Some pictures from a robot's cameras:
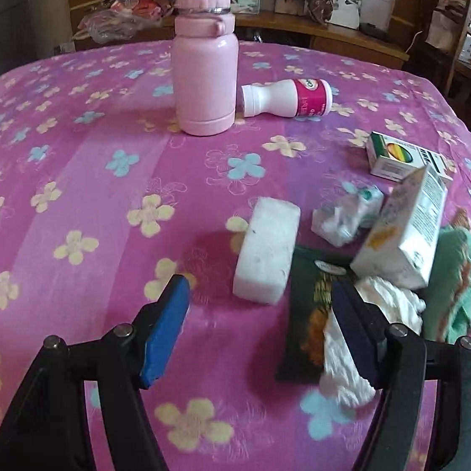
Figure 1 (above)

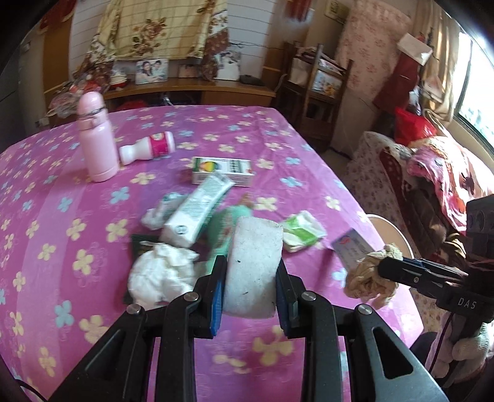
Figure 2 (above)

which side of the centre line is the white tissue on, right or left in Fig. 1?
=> right
